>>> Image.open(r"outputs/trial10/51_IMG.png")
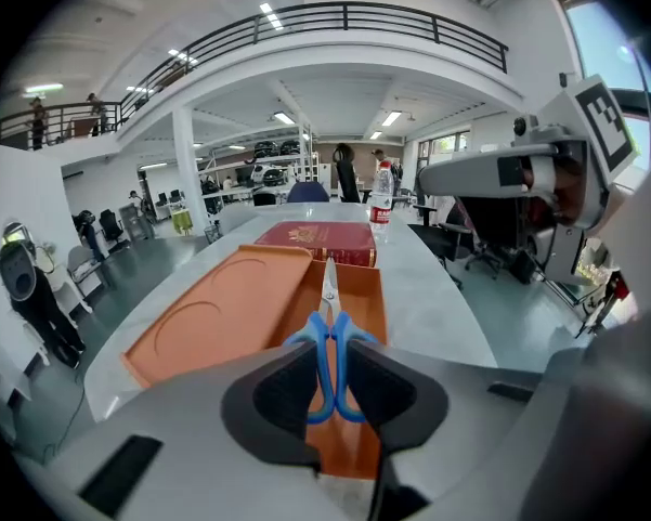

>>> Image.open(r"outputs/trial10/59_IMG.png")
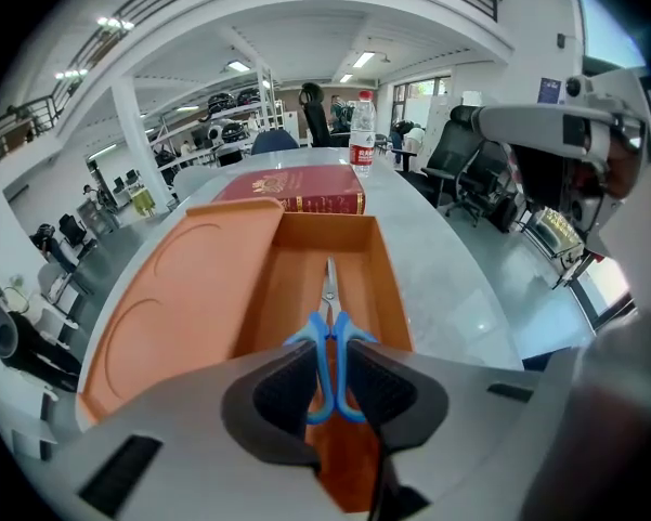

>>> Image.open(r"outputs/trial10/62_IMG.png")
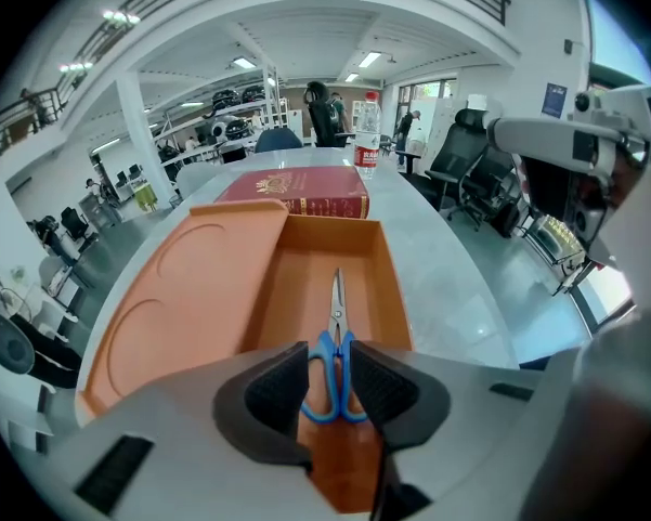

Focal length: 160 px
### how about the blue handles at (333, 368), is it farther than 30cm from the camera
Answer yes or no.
no

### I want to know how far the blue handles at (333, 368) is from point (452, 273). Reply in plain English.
Around 21cm, point to point.

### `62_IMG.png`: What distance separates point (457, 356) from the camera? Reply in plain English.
13cm or so.

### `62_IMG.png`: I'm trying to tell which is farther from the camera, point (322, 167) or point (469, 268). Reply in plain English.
Farther: point (322, 167)

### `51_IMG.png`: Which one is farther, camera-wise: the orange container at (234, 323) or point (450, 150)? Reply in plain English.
The farther one is point (450, 150).

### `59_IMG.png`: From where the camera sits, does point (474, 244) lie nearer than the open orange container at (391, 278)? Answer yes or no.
no

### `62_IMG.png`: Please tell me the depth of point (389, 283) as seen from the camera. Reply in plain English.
Around 15cm.

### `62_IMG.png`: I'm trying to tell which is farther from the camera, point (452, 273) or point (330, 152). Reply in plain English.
Point (330, 152) is more distant.

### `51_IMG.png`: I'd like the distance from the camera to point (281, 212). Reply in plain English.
Estimated at 81cm.

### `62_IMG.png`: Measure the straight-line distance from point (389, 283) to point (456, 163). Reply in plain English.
approx 153cm

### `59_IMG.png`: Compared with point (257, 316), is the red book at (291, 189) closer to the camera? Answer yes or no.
no

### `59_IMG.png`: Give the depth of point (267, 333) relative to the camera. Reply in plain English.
That's 14cm.

